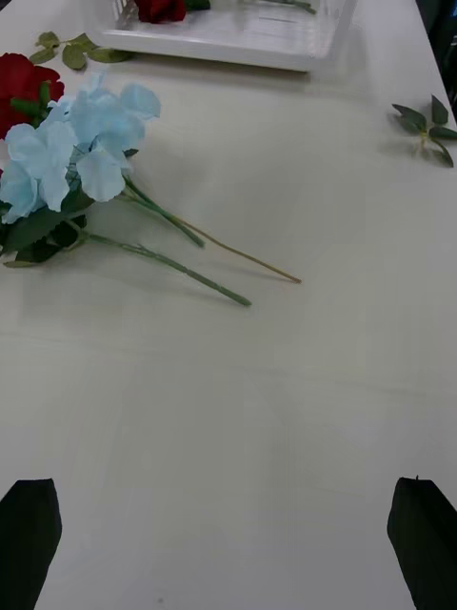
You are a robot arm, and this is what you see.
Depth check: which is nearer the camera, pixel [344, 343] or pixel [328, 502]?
When pixel [344, 343] and pixel [328, 502] are compared by distance to the camera, the closer is pixel [328, 502].
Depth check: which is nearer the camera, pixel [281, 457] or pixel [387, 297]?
When pixel [281, 457] and pixel [387, 297] are compared by distance to the camera, the closer is pixel [281, 457].
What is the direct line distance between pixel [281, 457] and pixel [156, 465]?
Between pixel [281, 457] and pixel [156, 465], the distance is 9.1 cm.
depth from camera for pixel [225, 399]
Pixel [225, 399] has a depth from the camera of 29.5 cm.
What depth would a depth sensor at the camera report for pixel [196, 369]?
The estimated depth of pixel [196, 369] from the camera is 30.6 cm.
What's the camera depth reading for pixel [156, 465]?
From the lens, pixel [156, 465] is about 26.7 cm away.
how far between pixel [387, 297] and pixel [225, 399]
The 3D distance between pixel [387, 297] and pixel [225, 399] comes to 18.5 cm.
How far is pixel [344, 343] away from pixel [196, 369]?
The vector from pixel [344, 343] to pixel [196, 369] has a length of 13.1 cm.
